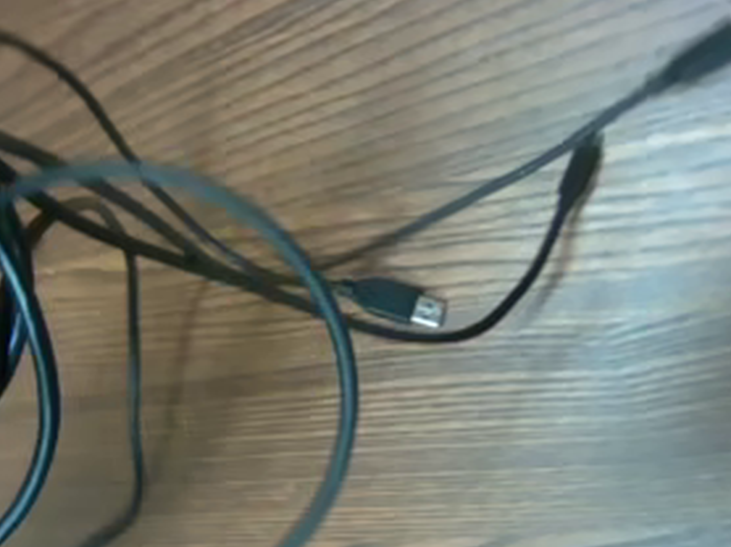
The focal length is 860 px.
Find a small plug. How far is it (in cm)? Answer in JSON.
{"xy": [385, 298], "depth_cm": 39.2}
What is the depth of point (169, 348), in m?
0.441
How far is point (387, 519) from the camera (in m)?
0.411
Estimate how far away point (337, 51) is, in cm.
38.2
